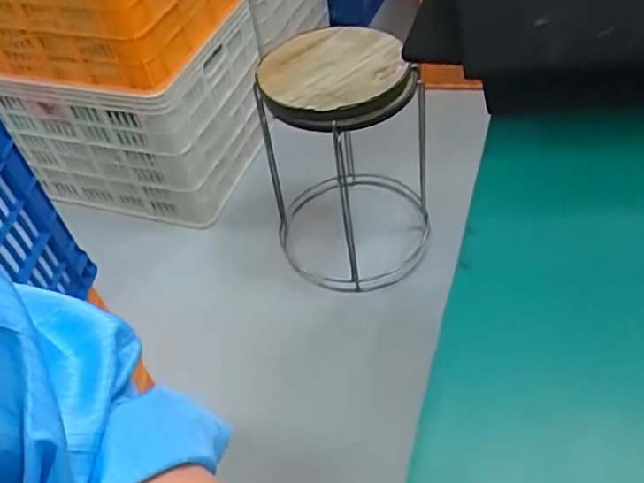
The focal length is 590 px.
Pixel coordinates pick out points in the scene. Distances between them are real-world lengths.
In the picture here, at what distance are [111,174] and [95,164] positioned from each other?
0.149ft

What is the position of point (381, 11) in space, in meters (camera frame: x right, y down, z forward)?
(0.234, -0.903, 2.321)

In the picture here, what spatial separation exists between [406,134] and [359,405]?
0.674 meters

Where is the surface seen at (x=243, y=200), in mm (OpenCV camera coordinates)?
(-218, -115, 1650)

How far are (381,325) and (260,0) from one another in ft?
2.836

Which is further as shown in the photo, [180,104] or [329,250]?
[329,250]

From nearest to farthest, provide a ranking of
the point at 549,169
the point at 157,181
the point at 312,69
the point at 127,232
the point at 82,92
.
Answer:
1. the point at 549,169
2. the point at 312,69
3. the point at 82,92
4. the point at 157,181
5. the point at 127,232

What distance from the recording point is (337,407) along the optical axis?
1508 mm

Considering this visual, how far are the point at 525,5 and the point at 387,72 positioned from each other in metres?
0.607

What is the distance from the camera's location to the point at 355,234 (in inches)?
57.49

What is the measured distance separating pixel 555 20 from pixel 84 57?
99.2cm

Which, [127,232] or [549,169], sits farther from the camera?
[127,232]

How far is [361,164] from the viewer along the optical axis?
1.451 meters

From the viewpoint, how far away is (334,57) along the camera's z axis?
3.670 feet

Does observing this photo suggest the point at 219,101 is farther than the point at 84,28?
Yes

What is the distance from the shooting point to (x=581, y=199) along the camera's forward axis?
1.512 feet

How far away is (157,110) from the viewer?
1.230 m

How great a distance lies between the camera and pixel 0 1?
1.188m

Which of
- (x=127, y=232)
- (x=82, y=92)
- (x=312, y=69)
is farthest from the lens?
(x=127, y=232)

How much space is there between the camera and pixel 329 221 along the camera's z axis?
1.536 meters

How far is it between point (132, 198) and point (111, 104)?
1.022 feet

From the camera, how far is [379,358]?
4.649ft

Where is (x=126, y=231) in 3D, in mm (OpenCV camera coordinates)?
(-525, -27, 1595)
